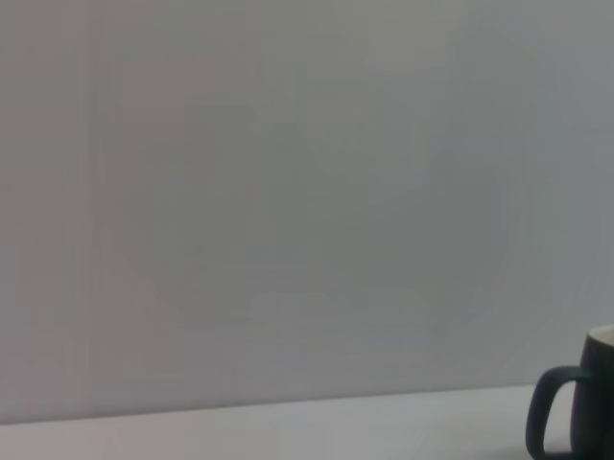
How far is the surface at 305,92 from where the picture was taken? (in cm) ~46.1 cm
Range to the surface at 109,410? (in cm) ~46.3 cm
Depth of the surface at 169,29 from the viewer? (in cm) ~43.3 cm
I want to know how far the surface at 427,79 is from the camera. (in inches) ~18.9 in
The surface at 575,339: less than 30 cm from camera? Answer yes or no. No
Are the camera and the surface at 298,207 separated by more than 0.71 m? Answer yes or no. No
